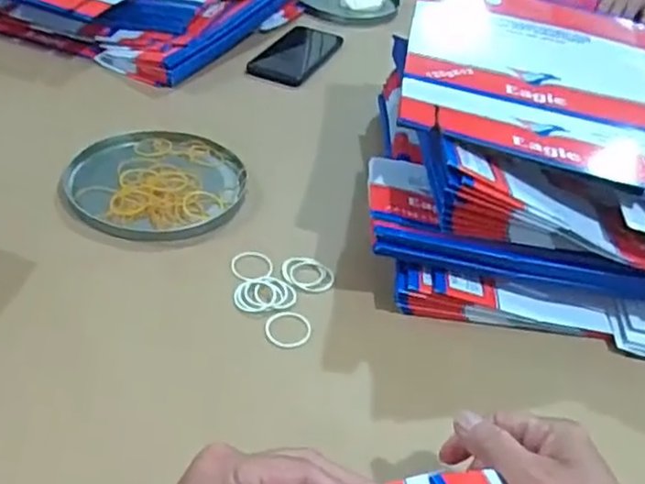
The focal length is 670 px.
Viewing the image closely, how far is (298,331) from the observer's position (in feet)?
1.691

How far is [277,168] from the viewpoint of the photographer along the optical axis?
2.238ft

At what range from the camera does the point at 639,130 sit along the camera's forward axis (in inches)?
23.12

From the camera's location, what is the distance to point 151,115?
0.738 m

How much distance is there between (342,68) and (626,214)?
46.2 centimetres

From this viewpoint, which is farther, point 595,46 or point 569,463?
point 595,46

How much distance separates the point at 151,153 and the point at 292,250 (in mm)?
194

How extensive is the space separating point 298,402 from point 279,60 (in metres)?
0.526

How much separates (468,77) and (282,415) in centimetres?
34.2

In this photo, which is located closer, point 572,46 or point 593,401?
point 593,401

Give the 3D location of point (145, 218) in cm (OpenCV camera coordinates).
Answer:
(-15.8, -2.1, 59.2)

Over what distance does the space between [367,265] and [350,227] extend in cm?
5.3

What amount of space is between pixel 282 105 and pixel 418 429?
17.87 inches

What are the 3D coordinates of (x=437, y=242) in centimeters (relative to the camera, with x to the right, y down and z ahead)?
(8.9, 0.0, 52.6)

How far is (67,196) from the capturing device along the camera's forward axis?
0.603 meters

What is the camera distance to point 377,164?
23.42 inches

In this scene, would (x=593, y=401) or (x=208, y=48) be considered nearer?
(x=593, y=401)

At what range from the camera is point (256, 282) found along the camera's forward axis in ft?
1.807

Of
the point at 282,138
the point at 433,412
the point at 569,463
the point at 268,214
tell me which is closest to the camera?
the point at 569,463

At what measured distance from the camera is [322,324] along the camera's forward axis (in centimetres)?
52.5

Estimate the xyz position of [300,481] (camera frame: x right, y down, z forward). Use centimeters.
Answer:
(-1.0, 10.9, 30.7)

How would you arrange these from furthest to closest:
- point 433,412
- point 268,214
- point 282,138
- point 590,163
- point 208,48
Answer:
1. point 208,48
2. point 282,138
3. point 268,214
4. point 590,163
5. point 433,412

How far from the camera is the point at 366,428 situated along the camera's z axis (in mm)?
461
